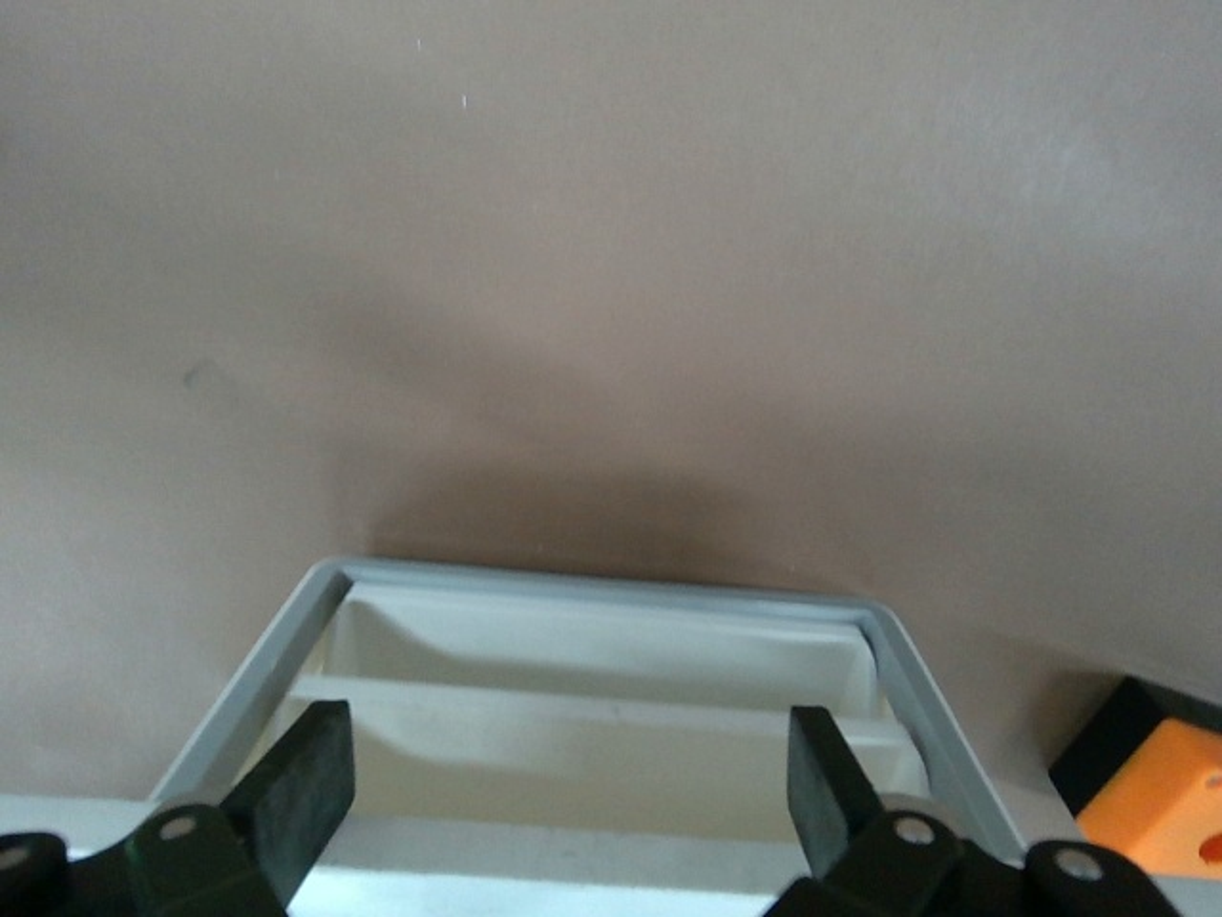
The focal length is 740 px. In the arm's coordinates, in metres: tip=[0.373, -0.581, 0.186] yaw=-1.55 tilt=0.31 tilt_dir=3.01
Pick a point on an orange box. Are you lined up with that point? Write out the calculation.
Orange box: at (1156, 812)
Going straight down, the gripper lands at: (613, 441)
Gap right in the image: about 0.256 m
Gap up in the image: about -0.170 m
Image right, in the arm's axes = (cos(yaw), sin(yaw)) = (cos(-1.55), sin(-1.55)) = (0.021, -1.000)
Image up, in the arm's axes = (-sin(yaw), cos(yaw)) = (1.000, 0.021)
Move = gap right * image right + gap up * image up = 0.256 * (0.021, -1.000) + (-0.170) * (1.000, 0.021) = (-0.165, -0.260) m
New position = tip + move = (0.373, -0.581) + (-0.165, -0.260) = (0.208, -0.841) m
Distance to move = sqrt((-0.165)^2 + (-0.260)^2) = 0.308 m
Lined up (within 0.02 m)? 0.308 >= 0.02, so no
